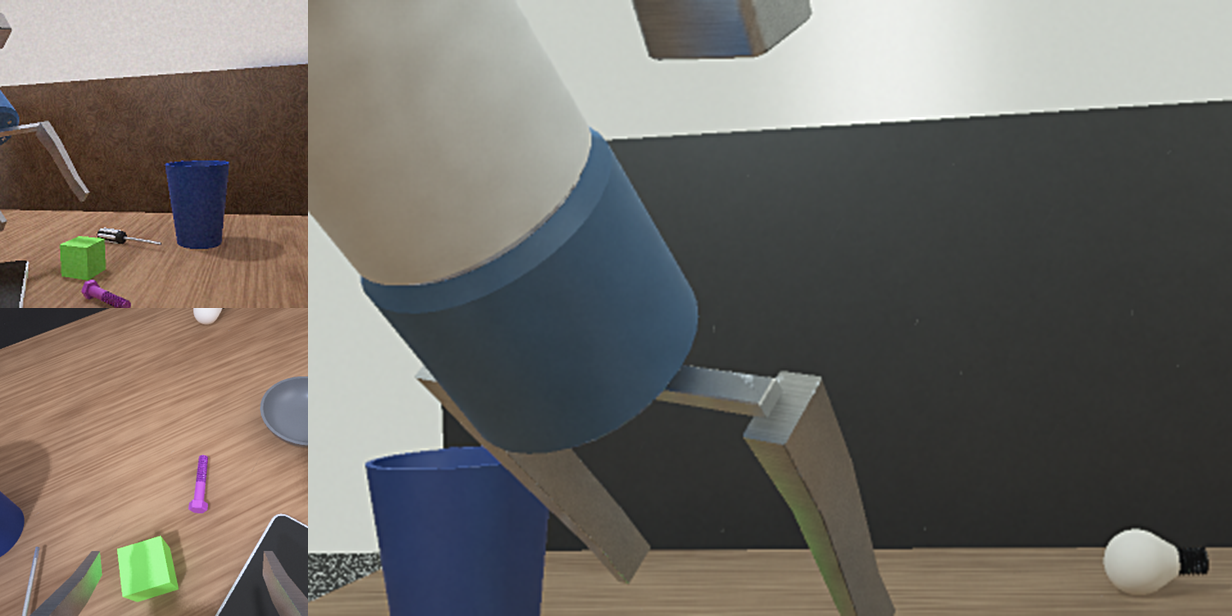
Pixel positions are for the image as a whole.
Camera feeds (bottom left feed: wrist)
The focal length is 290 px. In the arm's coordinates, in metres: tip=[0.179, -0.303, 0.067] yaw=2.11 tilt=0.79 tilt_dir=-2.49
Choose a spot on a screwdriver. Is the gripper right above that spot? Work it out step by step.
Screwdriver: pixel (31, 582)
Going straight down, the gripper lands at: (197, 583)
Offset right in the picture: about -0.143 m
Offset up in the picture: about 0.003 m
Picture right, in the arm's axes = (cos(yaw), sin(yaw)) = (cos(2.11), sin(2.11)) = (-0.513, 0.858)
Picture up, in the arm's axes = (-sin(yaw), cos(yaw)) = (-0.858, -0.513)
Move = offset right * picture right + offset up * picture up = -0.143 * (-0.513, 0.858) + 0.003 * (-0.858, -0.513) = (0.071, -0.124) m
Target = tip + move = (0.179, -0.303) + (0.071, -0.124) = (0.250, -0.427) m
Length of the move = sqrt(0.071^2 + (-0.124)^2) = 0.143 m
Lined up (within 0.02 m)? 0.143 >= 0.02, so no
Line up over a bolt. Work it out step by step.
Bolt: pixel (200, 487)
Going straight down, the gripper lands at: (197, 583)
Offset right in the picture: about 0.006 m
Offset up in the picture: about 0.084 m
Picture right, in the arm's axes = (cos(yaw), sin(yaw)) = (cos(2.11), sin(2.11)) = (-0.513, 0.858)
Picture up, in the arm's axes = (-sin(yaw), cos(yaw)) = (-0.858, -0.513)
Move = offset right * picture right + offset up * picture up = 0.006 * (-0.513, 0.858) + 0.084 * (-0.858, -0.513) = (-0.075, -0.038) m
Target = tip + move = (0.179, -0.303) + (-0.075, -0.038) = (0.104, -0.341) m
Length of the move = sqrt((-0.075)^2 + (-0.038)^2) = 0.084 m
Lined up before moving (within 0.02 m)? 0.084 >= 0.02, so no
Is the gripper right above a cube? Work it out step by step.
Cube: pixel (146, 570)
Going straight down, the gripper lands at: (197, 583)
Offset right in the picture: about -0.033 m
Offset up in the picture: about 0.005 m
Picture right, in the arm's axes = (cos(yaw), sin(yaw)) = (cos(2.11), sin(2.11)) = (-0.513, 0.858)
Picture up, in the arm's axes = (-sin(yaw), cos(yaw)) = (-0.858, -0.513)
Move = offset right * picture right + offset up * picture up = -0.033 * (-0.513, 0.858) + 0.005 * (-0.858, -0.513) = (0.013, -0.031) m
Target = tip + move = (0.179, -0.303) + (0.013, -0.031) = (0.192, -0.334) m
Length of the move = sqrt(0.013^2 + (-0.031)^2) = 0.034 m
Lined up (within 0.02 m)? 0.034 >= 0.02, so no
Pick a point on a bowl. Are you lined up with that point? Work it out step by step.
Bowl: pixel (307, 412)
Going straight down, the gripper lands at: (197, 583)
Offset right in the picture: about 0.123 m
Offset up in the picture: about 0.172 m
Picture right, in the arm's axes = (cos(yaw), sin(yaw)) = (cos(2.11), sin(2.11)) = (-0.513, 0.858)
Picture up, in the arm's axes = (-sin(yaw), cos(yaw)) = (-0.858, -0.513)
Move = offset right * picture right + offset up * picture up = 0.123 * (-0.513, 0.858) + 0.172 * (-0.858, -0.513) = (-0.211, 0.017) m
Target = tip + move = (0.179, -0.303) + (-0.211, 0.017) = (-0.032, -0.286) m
Length of the move = sqrt((-0.211)^2 + 0.017^2) = 0.212 m
Lined up (within 0.02 m)? 0.212 >= 0.02, so no
